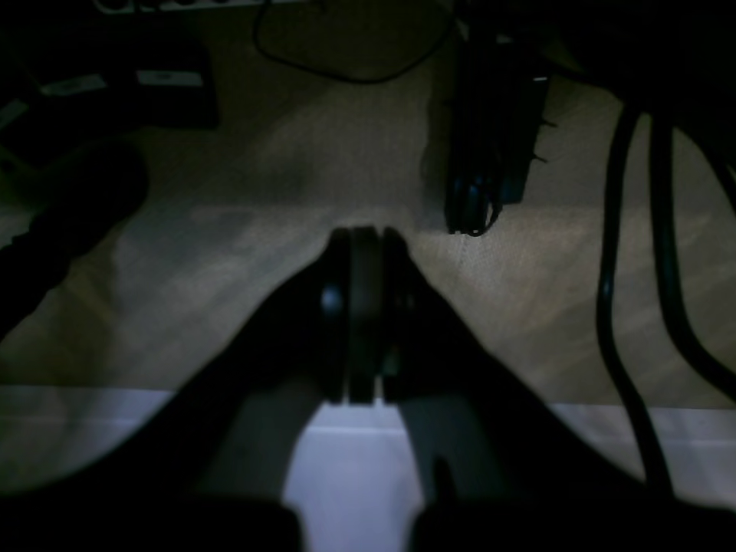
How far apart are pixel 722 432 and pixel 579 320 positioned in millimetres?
728

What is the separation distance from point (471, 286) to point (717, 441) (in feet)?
3.213

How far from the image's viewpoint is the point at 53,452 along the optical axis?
104.4 centimetres

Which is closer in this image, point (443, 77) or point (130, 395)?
point (443, 77)

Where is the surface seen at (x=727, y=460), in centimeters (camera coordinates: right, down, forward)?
(102.7, 52.8, 119.8)

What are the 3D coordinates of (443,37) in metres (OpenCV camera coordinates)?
(0.106, -0.336, 0.591)

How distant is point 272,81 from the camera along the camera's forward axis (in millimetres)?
633

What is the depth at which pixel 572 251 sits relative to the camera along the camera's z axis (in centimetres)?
84.2

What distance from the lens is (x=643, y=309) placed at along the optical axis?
3.230 ft

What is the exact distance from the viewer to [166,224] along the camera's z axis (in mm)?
800

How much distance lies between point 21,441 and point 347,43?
1.249 metres

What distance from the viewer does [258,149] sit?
27.57 inches

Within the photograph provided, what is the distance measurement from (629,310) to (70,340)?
1.361 metres

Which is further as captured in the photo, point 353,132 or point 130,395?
point 130,395

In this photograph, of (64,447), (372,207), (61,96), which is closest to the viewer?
(61,96)

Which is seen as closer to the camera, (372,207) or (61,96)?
(61,96)

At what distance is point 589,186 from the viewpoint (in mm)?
754

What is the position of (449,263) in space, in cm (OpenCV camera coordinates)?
(16.6, -2.6, 86.1)

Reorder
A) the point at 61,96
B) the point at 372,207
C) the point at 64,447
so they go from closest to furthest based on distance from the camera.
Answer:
the point at 61,96, the point at 372,207, the point at 64,447

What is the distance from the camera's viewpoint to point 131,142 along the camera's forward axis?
0.699 meters

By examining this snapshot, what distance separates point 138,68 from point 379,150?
1.203 feet

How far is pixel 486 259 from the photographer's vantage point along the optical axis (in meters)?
0.856

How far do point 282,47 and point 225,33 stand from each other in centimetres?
8.3
